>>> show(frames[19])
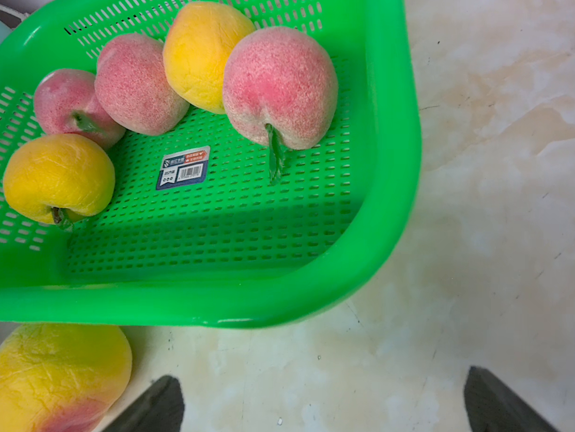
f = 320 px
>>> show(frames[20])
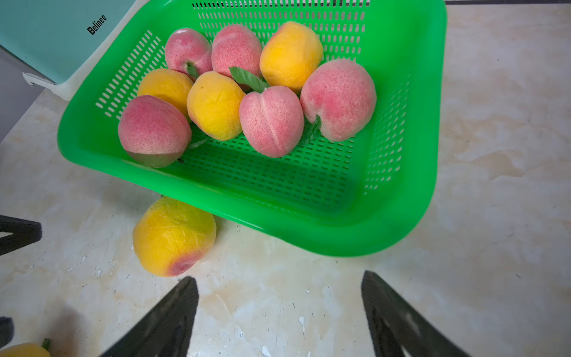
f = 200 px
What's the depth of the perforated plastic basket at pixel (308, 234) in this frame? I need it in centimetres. About 14 cm
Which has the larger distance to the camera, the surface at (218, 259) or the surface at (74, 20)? The surface at (74, 20)
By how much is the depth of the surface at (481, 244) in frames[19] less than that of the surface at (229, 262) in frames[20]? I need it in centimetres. 6 cm
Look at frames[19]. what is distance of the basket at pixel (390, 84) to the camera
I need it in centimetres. About 13 cm
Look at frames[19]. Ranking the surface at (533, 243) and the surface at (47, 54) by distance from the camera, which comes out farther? The surface at (47, 54)
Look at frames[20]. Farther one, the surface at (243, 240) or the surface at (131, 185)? The surface at (131, 185)
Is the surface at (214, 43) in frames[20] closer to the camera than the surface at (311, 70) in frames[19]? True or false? False
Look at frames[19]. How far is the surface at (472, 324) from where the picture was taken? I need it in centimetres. About 16 cm
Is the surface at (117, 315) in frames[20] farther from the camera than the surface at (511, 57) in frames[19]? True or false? True
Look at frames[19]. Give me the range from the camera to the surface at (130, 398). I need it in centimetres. About 24 cm
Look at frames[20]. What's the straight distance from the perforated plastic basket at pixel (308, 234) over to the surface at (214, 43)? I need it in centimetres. About 25 cm
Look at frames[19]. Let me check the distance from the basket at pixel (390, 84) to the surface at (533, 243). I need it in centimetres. About 12 cm
